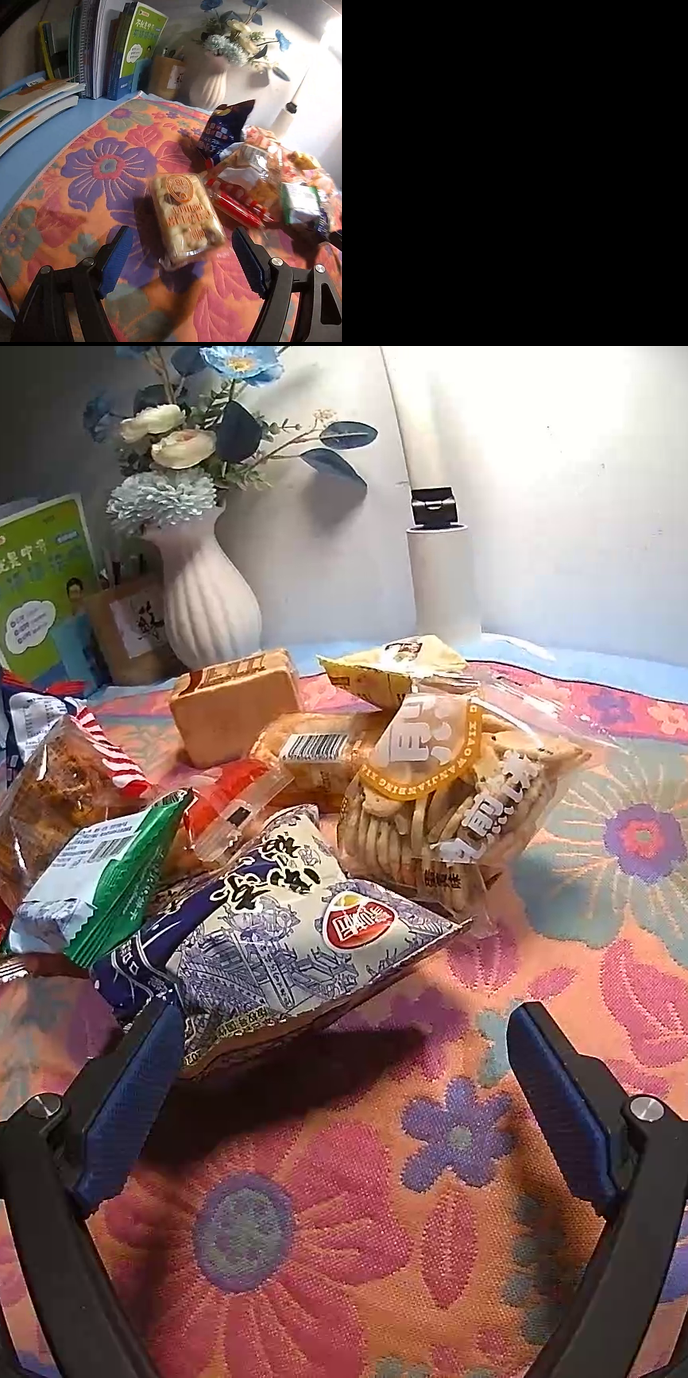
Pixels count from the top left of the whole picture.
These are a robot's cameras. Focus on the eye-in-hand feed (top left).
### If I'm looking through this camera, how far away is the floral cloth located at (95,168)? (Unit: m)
0.173 m

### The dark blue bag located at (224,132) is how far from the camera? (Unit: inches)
7.7 in

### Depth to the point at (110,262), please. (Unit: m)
0.072 m

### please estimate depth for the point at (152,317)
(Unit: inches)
3.3 in

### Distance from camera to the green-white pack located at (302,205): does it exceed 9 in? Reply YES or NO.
NO

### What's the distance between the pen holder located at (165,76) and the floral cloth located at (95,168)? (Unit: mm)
337 mm

